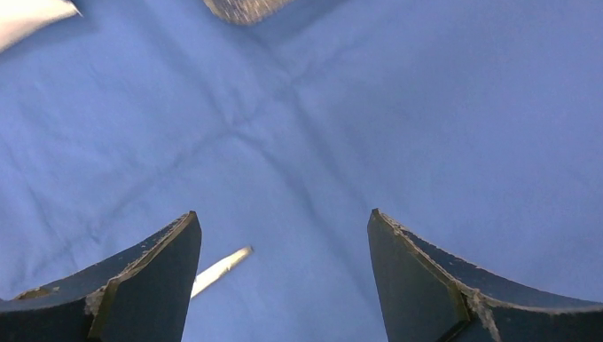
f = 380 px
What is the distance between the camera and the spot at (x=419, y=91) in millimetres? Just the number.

286

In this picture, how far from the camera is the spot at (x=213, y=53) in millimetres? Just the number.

293

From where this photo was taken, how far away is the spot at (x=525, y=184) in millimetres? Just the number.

272

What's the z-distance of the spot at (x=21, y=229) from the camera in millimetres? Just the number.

268

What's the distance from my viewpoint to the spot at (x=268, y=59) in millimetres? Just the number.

291

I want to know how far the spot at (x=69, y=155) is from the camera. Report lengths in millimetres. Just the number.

278

